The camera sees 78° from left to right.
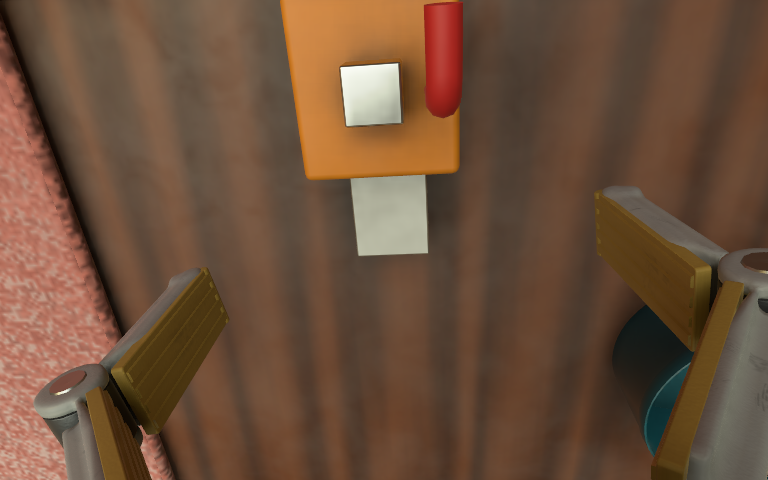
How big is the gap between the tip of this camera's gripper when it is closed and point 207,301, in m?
0.071

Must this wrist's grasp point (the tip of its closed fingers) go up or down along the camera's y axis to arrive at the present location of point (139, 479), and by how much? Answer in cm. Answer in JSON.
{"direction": "down", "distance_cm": 4.2}

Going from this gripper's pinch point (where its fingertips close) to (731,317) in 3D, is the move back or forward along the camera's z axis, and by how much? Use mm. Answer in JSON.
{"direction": "back", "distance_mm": 81}

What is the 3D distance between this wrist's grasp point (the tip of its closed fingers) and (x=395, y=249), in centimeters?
6.2

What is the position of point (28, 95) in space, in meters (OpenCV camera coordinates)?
(-0.170, -0.069, 0.226)

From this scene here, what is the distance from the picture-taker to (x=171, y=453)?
0.339m

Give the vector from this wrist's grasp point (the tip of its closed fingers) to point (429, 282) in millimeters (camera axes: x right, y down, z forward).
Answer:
(20, 16, 95)

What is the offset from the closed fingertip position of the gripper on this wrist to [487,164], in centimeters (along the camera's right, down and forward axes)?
(4.6, -4.5, 6.4)

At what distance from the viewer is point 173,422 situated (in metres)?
0.325

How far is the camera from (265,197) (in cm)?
25.0

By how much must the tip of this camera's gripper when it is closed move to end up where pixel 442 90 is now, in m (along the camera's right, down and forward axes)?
(0.010, -0.047, -0.049)

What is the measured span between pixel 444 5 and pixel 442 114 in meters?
0.029

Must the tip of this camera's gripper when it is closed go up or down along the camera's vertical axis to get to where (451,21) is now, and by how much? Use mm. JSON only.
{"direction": "up", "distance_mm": 61}

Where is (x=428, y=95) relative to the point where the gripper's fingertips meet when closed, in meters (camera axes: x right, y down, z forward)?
(0.007, -0.047, -0.044)

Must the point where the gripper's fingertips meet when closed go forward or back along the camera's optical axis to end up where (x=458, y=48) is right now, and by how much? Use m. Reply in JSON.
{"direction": "back", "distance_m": 0.053}

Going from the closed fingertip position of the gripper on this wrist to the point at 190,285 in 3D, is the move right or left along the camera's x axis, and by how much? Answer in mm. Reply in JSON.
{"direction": "left", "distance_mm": 72}

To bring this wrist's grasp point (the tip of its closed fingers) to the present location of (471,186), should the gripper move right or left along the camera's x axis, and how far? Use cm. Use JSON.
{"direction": "right", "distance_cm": 3.9}

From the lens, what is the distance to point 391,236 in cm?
23.1
